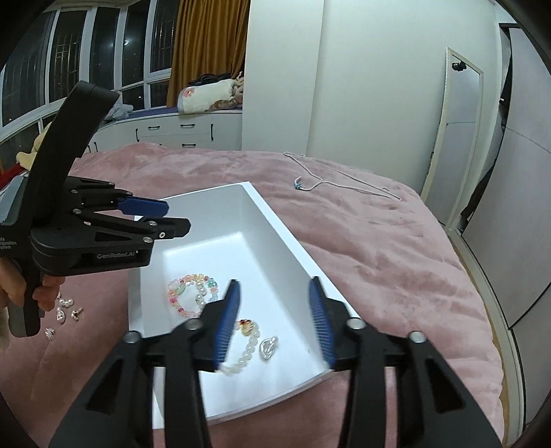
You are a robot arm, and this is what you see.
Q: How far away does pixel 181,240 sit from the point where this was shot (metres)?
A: about 0.33 m
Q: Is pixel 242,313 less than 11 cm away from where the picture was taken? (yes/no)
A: no
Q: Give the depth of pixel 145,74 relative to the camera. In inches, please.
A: about 63 in
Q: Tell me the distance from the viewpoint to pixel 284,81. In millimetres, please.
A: about 906 mm
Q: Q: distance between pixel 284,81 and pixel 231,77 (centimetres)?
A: about 85 cm
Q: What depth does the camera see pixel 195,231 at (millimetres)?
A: about 337 mm
